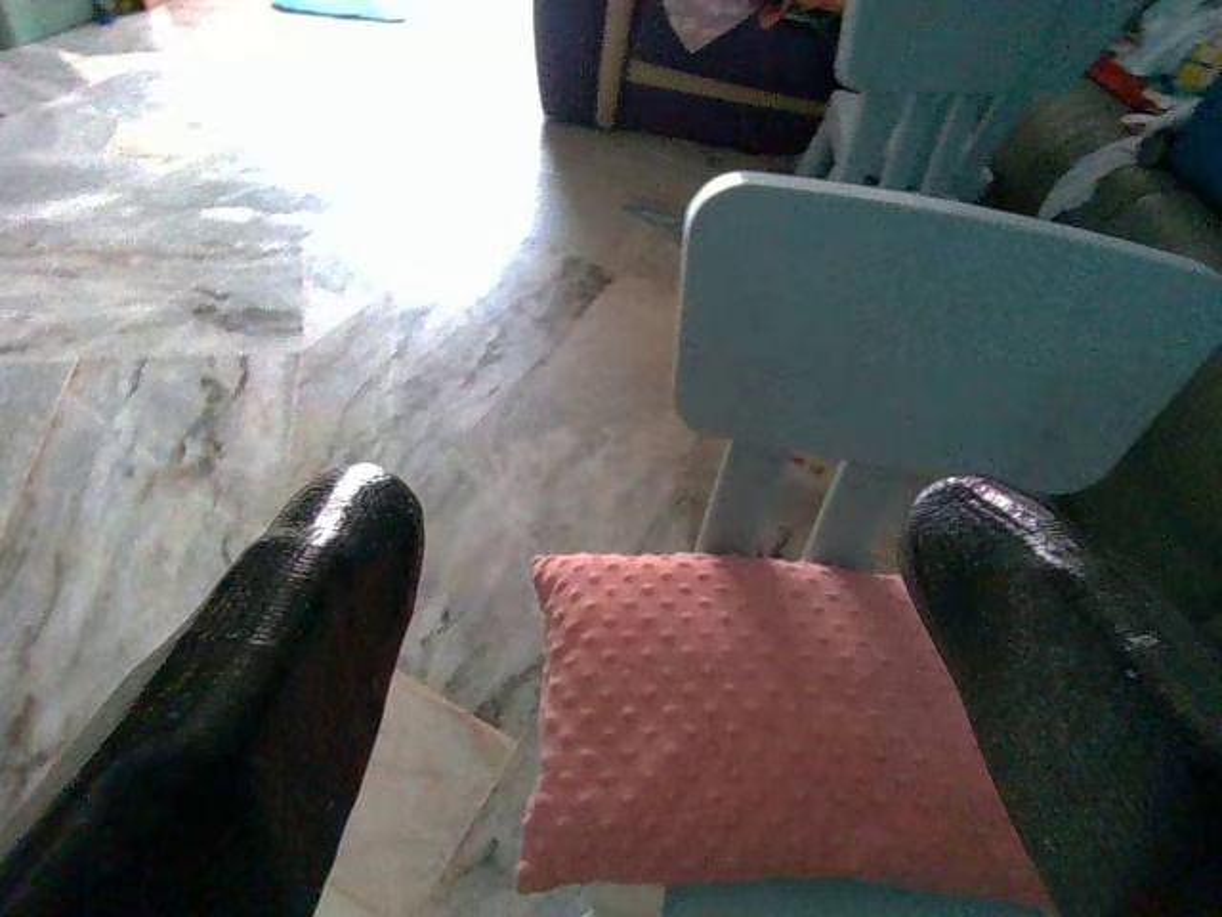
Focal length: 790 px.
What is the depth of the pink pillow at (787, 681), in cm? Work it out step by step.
True span: about 22.1 cm
Opposite edges: (783, 875), (791, 561)
Span in pixels = sqrt((791 - 783)^2 + (875 - 561)^2) = 314 px
Depth = focal length * true span / span in pixels = 790 * 22.1 / 314 = 55.6 cm
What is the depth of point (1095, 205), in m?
1.16
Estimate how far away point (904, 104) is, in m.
1.18
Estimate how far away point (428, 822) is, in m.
0.79
